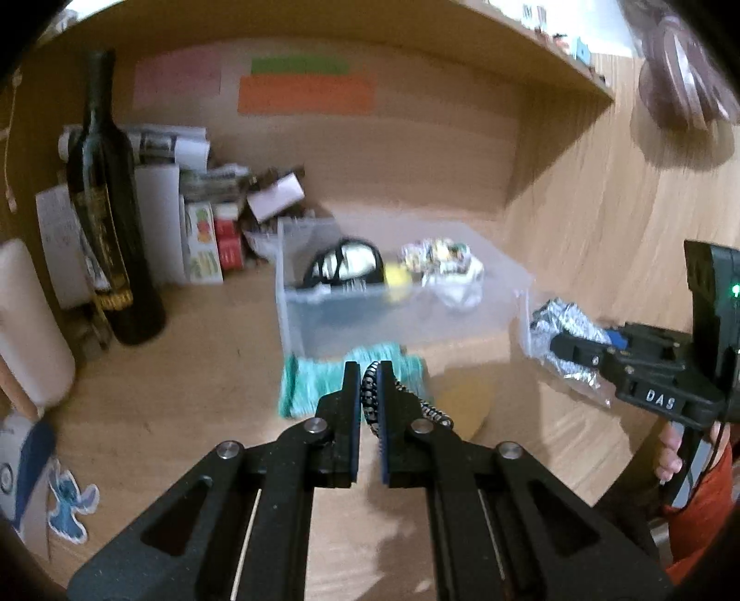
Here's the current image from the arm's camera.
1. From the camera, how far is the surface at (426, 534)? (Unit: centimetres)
Maybe 13cm.
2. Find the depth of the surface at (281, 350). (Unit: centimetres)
Roughly 25cm.
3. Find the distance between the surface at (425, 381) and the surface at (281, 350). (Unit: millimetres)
They're about 134mm apart.
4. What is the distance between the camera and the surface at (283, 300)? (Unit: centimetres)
Its depth is about 19cm.
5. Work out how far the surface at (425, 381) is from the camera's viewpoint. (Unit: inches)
Estimated at 9in.
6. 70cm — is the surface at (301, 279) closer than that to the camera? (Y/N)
Y.
